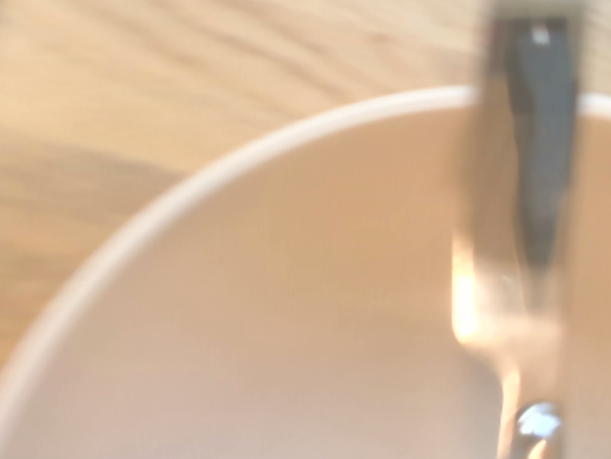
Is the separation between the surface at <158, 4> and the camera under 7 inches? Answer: no
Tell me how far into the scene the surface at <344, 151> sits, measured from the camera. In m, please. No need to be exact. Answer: 0.18 metres
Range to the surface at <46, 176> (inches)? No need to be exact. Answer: 10 inches
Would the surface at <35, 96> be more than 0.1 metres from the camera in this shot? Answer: yes
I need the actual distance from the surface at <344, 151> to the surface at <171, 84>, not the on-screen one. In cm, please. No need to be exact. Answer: 9 centimetres
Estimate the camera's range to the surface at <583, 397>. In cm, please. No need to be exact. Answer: 24 centimetres
